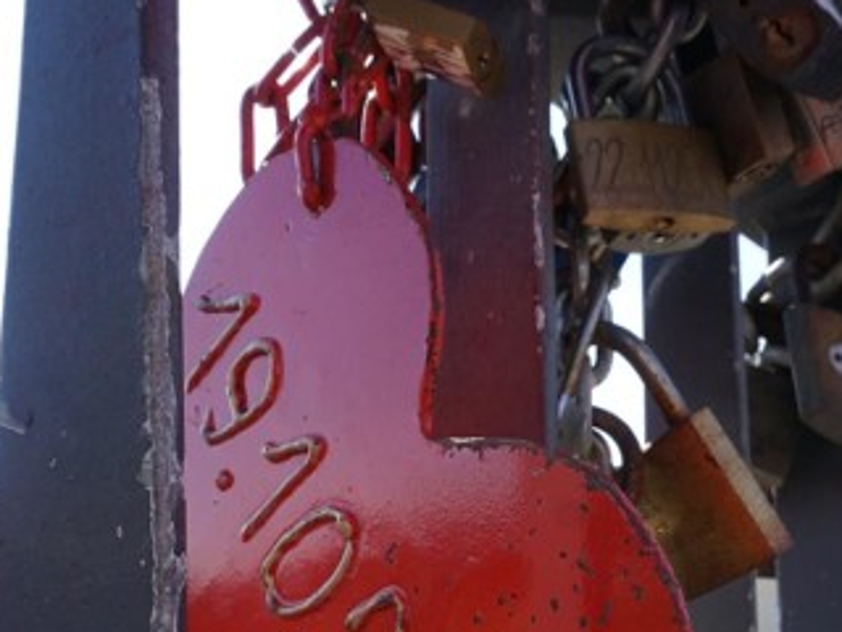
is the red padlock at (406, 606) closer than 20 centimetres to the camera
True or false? False
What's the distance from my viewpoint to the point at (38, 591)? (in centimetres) 33.1 centimetres
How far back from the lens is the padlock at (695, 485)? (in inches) 16.2 inches
